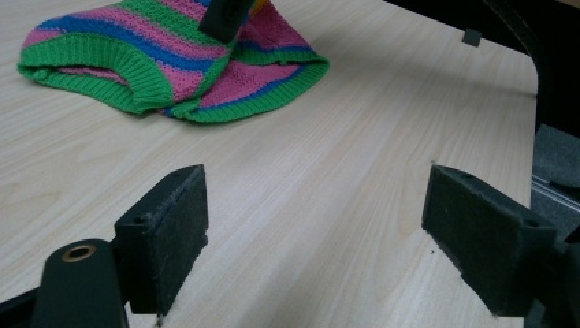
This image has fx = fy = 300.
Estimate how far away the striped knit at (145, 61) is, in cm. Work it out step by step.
True span ≈ 23.4 cm
Edges: (21, 61), (326, 61)
Apparent span = 326 − 21 = 305 px
Depth = focal length × true span ÷ apparent span = 300 × 23.4 ÷ 305 = 23.0 cm
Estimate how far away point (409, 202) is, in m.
0.19
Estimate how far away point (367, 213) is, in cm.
18.1
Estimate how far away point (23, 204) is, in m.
0.15
